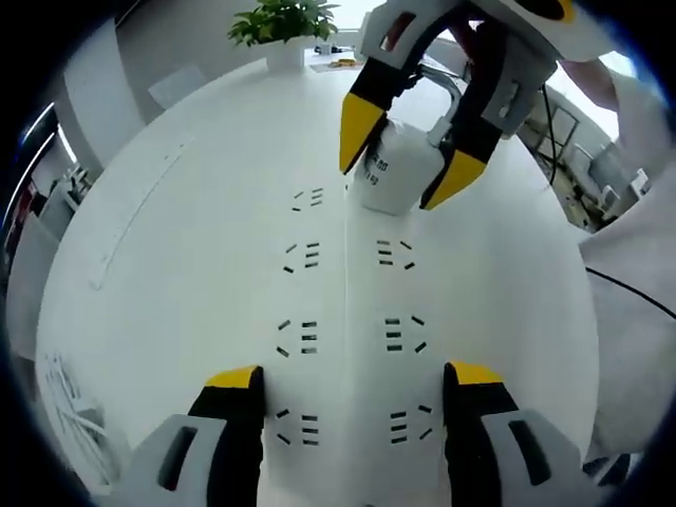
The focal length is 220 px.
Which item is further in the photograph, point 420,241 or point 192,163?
point 192,163

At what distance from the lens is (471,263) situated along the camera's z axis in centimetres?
14.7

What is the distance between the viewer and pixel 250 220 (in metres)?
0.17

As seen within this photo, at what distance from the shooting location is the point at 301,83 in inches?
14.95

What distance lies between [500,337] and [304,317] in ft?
0.42

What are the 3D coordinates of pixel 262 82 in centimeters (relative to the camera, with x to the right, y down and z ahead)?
(-23.6, -50.3, 43.6)

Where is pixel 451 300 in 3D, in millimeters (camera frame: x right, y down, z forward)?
(69, 24, 135)

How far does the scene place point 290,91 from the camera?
1.153 ft

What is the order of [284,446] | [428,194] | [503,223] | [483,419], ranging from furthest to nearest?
[503,223] > [428,194] > [284,446] > [483,419]

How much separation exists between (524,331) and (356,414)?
0.435ft

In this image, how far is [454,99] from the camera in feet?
0.27

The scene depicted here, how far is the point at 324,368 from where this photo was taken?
8.9 cm

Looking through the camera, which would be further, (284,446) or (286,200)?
(286,200)

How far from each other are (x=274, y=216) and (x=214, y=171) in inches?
4.95

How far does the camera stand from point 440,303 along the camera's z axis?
134mm

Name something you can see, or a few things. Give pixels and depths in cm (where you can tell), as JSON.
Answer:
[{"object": "potted plant", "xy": [283, 26]}, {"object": "white power strip", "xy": [349, 296], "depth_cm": 10.3}, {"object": "black cable", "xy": [638, 293]}, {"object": "white charger", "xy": [396, 174], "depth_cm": 10.5}]

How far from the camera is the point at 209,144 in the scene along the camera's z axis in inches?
10.11

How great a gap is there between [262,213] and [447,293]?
0.15m
